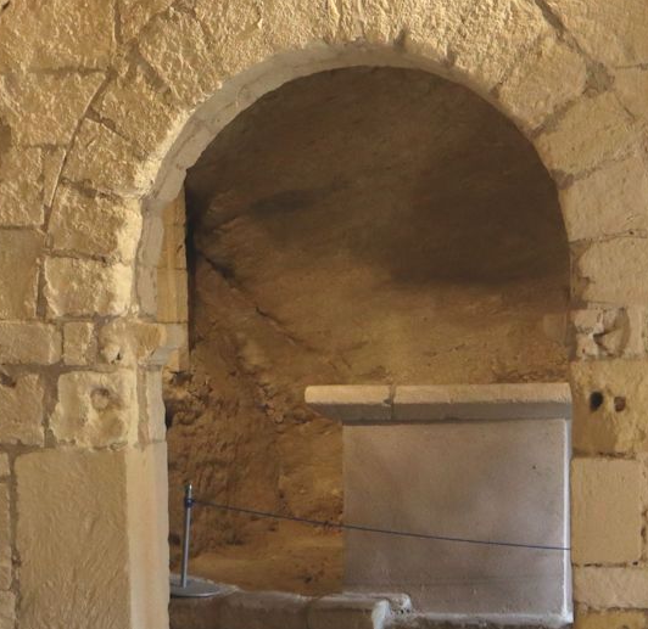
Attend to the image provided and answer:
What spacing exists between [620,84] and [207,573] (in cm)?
425

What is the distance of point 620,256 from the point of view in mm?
3853

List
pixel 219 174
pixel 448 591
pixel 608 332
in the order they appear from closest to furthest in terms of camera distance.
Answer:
pixel 608 332 < pixel 448 591 < pixel 219 174

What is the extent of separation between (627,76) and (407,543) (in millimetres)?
3032

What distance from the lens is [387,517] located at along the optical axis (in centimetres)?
630

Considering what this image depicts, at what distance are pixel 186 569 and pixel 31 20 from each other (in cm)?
298

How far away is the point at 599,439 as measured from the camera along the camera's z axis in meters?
3.85

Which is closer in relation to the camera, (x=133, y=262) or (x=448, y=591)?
(x=133, y=262)

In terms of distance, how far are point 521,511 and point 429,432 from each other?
539 mm

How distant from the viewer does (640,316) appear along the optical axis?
3.84m

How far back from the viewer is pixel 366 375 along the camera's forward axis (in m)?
8.67

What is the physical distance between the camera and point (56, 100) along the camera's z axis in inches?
165

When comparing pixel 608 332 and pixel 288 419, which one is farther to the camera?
pixel 288 419

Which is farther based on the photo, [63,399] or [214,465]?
[214,465]

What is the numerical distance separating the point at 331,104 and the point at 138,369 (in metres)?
3.33

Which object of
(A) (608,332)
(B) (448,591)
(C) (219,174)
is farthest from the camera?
(C) (219,174)

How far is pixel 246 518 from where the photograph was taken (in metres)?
8.70

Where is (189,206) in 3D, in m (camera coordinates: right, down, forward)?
(-0.85, -0.68, 8.12)

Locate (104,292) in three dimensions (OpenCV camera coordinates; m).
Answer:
(-0.70, -0.07, 4.11)

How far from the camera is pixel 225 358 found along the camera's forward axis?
8867 mm

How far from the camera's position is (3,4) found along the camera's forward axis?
4.22m

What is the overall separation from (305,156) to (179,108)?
3.54 m

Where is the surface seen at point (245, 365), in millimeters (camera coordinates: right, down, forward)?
(-537, 342, 8862)
